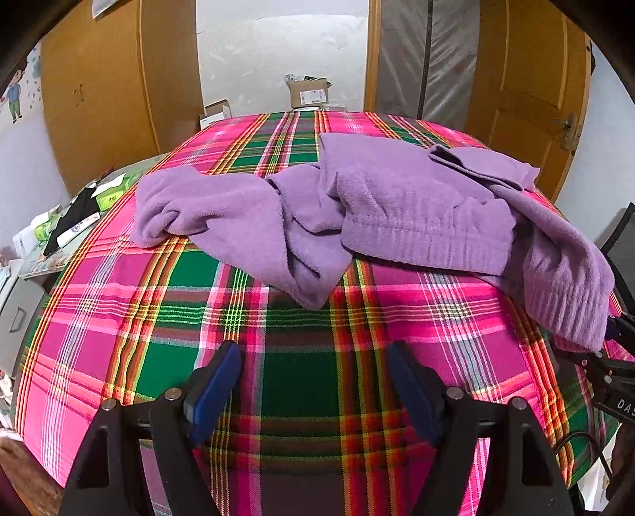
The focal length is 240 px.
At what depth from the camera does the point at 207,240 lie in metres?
0.167

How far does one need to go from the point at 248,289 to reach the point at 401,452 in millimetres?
126

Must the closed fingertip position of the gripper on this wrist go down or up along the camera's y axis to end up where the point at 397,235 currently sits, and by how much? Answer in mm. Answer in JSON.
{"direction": "up", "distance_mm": 60}

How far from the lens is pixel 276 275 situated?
134mm

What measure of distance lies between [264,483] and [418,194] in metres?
0.174

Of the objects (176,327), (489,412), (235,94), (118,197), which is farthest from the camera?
(235,94)

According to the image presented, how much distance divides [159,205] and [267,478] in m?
0.206

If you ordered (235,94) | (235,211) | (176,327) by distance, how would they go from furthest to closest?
(235,94) > (235,211) > (176,327)

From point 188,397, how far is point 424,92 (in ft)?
6.001

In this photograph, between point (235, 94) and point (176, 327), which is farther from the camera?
point (235, 94)

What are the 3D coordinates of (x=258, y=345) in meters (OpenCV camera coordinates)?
(-0.030, 0.036, 0.124)

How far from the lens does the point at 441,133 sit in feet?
1.453

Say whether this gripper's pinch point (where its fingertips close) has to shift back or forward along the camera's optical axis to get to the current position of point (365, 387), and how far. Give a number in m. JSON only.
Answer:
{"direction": "back", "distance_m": 0.022}

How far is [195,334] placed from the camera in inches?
4.99

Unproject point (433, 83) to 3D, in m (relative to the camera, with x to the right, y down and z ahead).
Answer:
(0.788, -1.278, 1.081)

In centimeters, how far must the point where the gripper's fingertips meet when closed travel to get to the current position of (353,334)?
2.2

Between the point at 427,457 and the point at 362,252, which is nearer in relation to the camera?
the point at 427,457

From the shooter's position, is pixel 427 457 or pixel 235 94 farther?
pixel 235 94

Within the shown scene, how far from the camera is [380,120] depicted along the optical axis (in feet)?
1.522

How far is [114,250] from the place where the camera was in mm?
177

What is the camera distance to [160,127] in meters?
0.737

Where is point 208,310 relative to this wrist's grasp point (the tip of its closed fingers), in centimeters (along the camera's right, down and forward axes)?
(-6.4, -1.5, 0.7)

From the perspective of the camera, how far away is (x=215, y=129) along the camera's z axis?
1.476 feet

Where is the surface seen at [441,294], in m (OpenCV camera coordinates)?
(0.083, 0.011, 0.145)

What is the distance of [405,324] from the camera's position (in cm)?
13.1

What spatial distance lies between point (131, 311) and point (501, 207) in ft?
0.913

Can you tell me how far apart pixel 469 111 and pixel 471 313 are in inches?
74.25
